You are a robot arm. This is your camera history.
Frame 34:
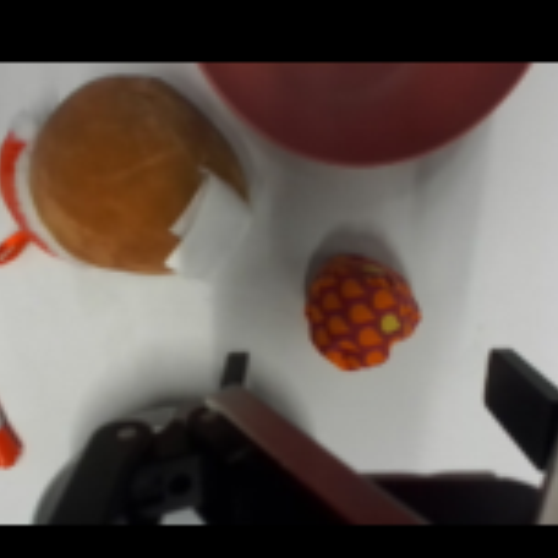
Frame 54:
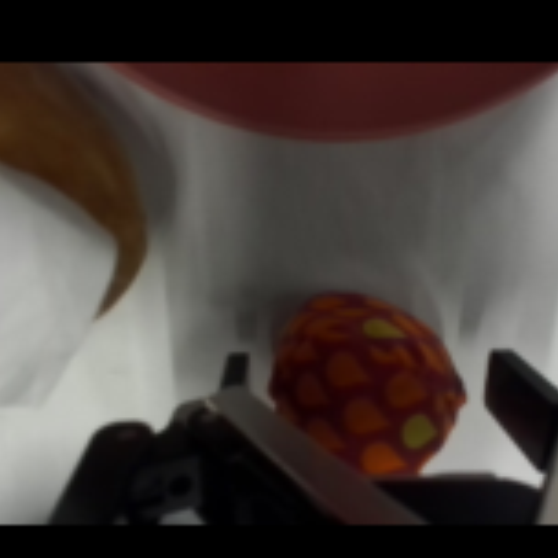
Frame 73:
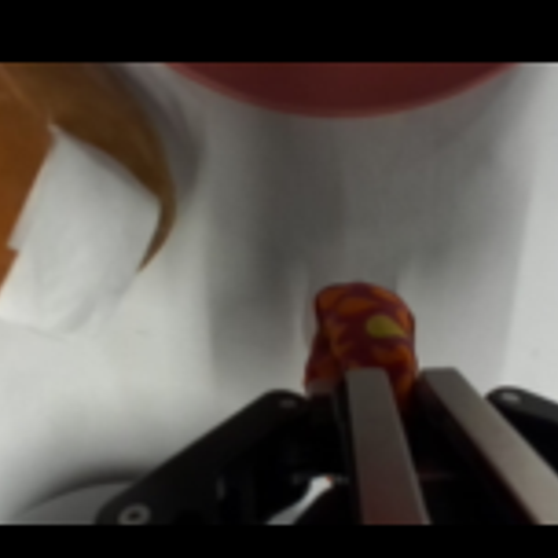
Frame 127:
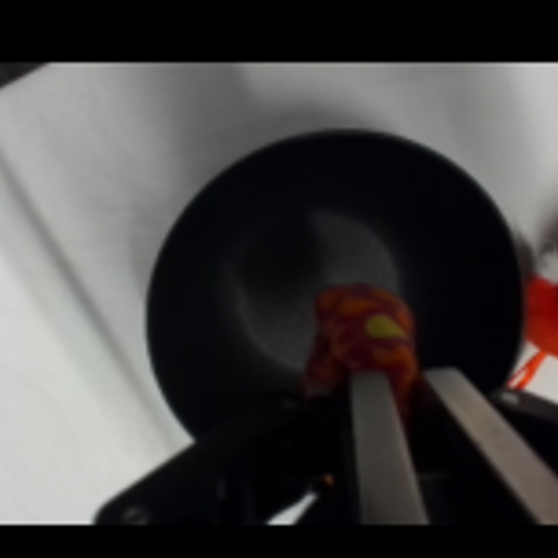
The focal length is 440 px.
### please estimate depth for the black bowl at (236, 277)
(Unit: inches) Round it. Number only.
10

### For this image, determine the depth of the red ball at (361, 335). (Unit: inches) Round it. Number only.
5

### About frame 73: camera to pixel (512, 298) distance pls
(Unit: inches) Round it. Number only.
7

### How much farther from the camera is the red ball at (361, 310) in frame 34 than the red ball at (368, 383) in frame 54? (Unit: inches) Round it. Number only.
4

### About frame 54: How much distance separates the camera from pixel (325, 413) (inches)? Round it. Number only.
5

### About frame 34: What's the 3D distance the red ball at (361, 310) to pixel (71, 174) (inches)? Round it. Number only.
6

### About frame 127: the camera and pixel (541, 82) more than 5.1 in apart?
yes

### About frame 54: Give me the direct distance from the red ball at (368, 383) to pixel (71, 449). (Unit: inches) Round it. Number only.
5

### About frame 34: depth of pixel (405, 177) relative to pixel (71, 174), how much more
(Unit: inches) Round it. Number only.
3

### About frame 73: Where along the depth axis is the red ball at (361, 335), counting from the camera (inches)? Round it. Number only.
5

